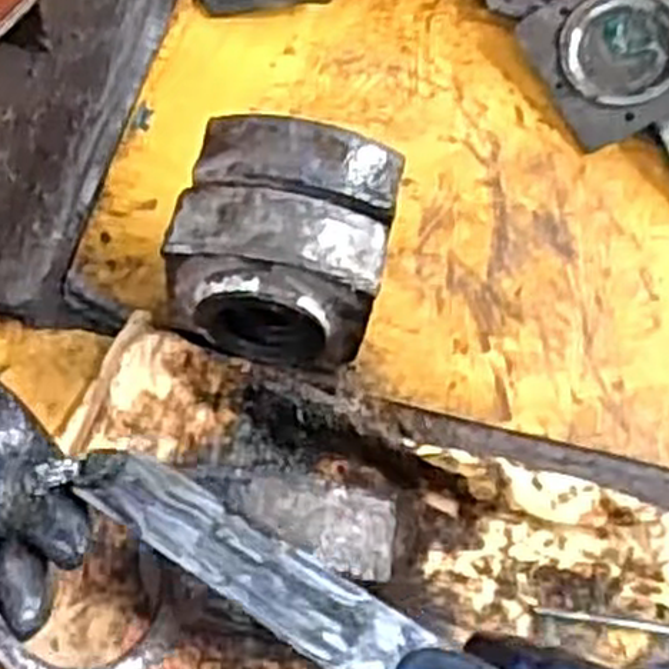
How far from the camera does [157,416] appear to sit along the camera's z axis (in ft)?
2.62

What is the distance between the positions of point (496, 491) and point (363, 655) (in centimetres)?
45.7

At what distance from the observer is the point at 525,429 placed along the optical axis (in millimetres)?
855

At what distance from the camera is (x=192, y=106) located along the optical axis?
98.2 centimetres

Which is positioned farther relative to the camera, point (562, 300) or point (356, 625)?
point (562, 300)

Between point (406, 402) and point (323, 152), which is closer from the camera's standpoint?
point (323, 152)

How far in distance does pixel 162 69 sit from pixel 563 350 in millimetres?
455

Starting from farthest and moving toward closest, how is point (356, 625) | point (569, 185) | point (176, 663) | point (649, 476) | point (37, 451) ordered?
point (569, 185)
point (649, 476)
point (176, 663)
point (37, 451)
point (356, 625)

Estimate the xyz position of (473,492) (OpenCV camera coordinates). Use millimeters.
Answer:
(101, 117, 797)

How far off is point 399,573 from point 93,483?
0.43 meters

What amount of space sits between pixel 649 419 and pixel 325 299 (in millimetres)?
302

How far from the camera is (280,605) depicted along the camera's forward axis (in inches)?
14.33

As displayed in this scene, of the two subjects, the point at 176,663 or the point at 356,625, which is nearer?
the point at 356,625

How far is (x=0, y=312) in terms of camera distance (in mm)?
856

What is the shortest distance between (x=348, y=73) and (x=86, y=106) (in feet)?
0.84

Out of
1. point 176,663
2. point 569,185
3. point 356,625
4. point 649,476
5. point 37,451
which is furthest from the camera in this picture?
point 569,185

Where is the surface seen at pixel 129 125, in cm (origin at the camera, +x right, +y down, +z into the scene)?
(-19.0, -19.5, 95.4)

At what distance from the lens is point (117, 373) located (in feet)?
2.65

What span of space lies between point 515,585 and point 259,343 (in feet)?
0.85

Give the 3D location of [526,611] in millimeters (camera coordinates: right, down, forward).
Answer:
(137, 200, 787)

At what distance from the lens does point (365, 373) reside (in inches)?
33.90

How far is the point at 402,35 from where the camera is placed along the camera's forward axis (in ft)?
3.44

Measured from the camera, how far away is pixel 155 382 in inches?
31.68
